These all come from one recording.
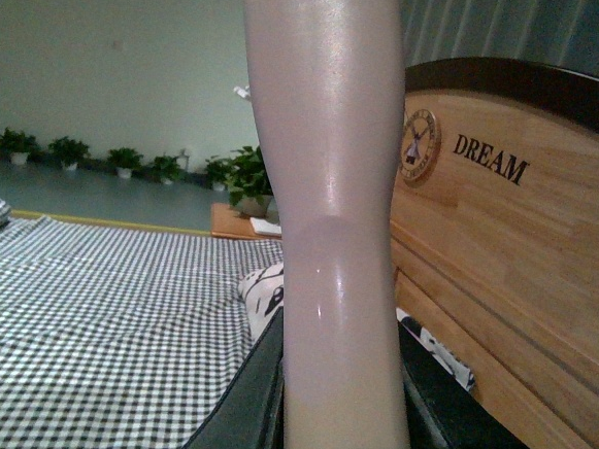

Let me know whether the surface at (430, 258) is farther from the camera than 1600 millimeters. No.
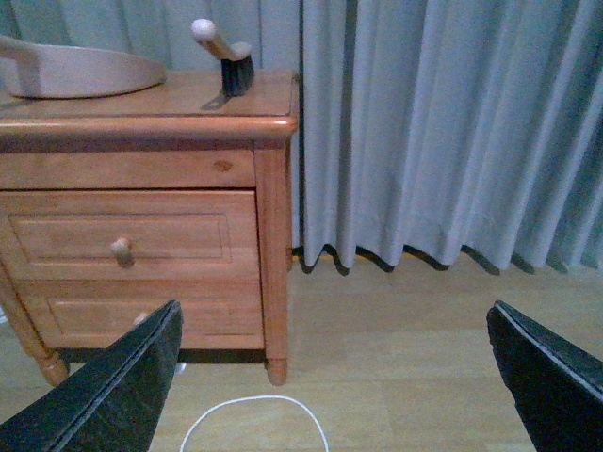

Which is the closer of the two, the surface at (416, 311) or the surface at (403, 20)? The surface at (403, 20).
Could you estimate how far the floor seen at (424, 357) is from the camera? 770 millimeters.
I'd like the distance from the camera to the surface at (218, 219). 500 millimeters.
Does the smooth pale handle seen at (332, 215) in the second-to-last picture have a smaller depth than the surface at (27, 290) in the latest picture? Yes.
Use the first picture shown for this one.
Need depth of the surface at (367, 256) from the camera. 79 millimeters.
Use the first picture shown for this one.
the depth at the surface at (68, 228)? 1448 millimeters.
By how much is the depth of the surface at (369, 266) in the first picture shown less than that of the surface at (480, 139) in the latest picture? 706 millimeters.
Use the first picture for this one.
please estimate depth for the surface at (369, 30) 91 millimeters.
